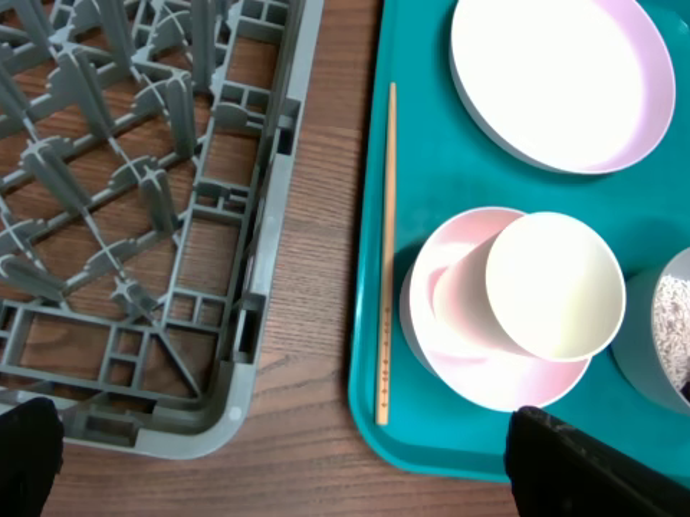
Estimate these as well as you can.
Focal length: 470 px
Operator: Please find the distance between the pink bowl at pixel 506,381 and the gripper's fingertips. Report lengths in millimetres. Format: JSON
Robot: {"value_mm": 229}
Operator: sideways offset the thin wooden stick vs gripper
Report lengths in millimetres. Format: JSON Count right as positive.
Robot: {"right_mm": 76}
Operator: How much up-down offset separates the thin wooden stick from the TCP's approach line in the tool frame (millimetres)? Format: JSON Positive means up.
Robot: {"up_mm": 19}
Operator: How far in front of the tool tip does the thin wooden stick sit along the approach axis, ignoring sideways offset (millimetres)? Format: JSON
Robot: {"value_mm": 276}
